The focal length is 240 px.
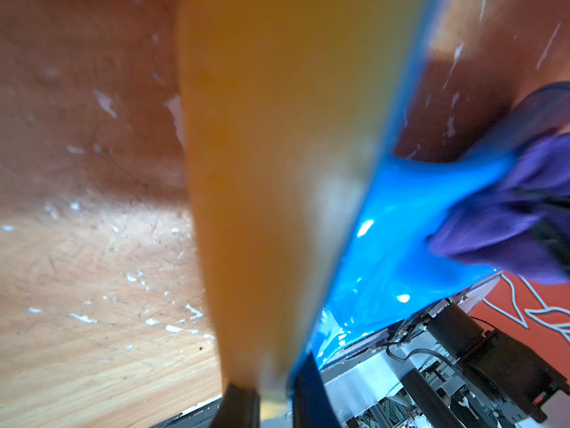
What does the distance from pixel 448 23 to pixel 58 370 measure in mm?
257

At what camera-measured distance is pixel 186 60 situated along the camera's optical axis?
7.7 centimetres

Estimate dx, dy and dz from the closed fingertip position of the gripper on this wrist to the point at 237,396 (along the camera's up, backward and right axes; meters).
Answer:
(0.001, 0.030, -0.009)

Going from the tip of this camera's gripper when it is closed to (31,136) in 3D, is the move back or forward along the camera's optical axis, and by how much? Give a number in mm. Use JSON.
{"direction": "back", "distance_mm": 28}

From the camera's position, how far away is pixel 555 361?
54.6cm

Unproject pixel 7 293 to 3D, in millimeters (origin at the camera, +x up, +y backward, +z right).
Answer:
(-29, -89, -108)

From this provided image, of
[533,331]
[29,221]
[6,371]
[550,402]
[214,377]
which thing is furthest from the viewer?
[533,331]

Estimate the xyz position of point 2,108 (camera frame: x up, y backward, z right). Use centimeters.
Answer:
(2.7, -6.3, -7.9)

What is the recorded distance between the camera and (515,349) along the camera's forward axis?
34.8 centimetres

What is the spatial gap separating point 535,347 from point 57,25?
0.869 metres

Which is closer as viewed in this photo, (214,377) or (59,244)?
(59,244)

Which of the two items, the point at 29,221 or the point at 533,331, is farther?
the point at 533,331

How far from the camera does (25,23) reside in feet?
0.186

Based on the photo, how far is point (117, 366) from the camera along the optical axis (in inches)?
5.47

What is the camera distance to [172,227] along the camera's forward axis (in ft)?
0.354

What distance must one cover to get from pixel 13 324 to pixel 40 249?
39mm

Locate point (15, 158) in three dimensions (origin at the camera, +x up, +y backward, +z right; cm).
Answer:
(1.6, -6.9, -8.3)

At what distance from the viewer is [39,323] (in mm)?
101

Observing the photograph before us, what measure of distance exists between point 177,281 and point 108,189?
0.059 meters

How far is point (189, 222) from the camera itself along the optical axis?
0.363ft

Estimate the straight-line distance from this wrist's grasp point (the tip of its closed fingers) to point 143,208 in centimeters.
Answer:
7.4

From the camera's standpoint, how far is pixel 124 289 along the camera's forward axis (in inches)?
4.45

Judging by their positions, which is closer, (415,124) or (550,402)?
(415,124)

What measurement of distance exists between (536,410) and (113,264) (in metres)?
0.468

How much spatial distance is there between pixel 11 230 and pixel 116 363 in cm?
9.5

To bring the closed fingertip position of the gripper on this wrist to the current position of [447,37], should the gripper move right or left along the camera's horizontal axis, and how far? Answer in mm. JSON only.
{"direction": "right", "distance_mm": 88}

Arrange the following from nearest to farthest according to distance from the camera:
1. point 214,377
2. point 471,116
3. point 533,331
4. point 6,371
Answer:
point 6,371, point 471,116, point 214,377, point 533,331
